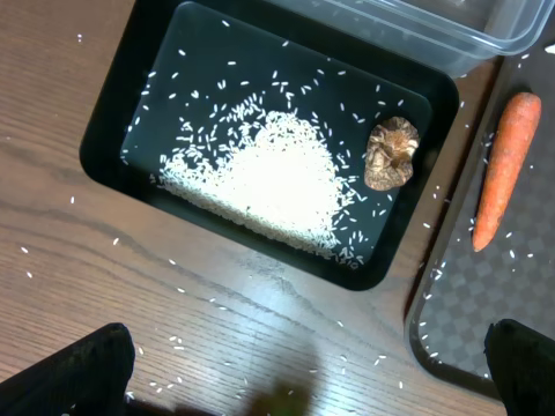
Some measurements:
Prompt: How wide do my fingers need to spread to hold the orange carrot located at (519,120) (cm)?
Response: Best guess: 2.5 centimeters.

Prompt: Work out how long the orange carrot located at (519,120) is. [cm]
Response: Roughly 13.5 centimeters at its longest.

